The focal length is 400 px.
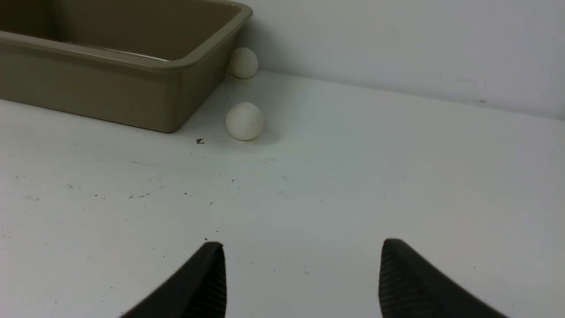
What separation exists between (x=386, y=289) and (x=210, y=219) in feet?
0.789

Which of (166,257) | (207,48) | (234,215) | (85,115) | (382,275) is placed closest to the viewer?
(382,275)

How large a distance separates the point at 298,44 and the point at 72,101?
11.73 inches

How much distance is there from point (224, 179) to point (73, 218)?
127 mm

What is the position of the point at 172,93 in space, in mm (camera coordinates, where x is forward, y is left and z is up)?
(380, 112, 69)

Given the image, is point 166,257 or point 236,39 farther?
point 236,39

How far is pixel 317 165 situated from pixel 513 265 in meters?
0.193

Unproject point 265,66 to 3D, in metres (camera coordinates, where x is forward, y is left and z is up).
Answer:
(0.593, 0.038, 0.147)

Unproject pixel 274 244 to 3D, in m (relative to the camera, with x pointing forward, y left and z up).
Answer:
(0.319, 0.013, -0.062)

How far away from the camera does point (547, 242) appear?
1.170ft

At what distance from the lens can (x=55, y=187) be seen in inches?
13.56

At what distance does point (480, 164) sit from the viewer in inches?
17.52

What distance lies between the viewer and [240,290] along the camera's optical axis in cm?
28.1

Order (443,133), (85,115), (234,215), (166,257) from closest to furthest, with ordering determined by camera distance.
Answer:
(166,257)
(234,215)
(85,115)
(443,133)

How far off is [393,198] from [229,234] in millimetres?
160

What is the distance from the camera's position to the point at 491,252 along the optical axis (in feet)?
1.111

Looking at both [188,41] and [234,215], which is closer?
[234,215]

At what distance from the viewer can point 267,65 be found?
59.1 centimetres

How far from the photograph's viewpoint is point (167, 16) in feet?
1.775

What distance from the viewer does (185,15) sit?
53.4 centimetres

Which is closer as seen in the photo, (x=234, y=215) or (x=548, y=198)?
(x=234, y=215)

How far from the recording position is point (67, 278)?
0.274 m

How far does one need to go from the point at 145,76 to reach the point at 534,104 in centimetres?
51.1
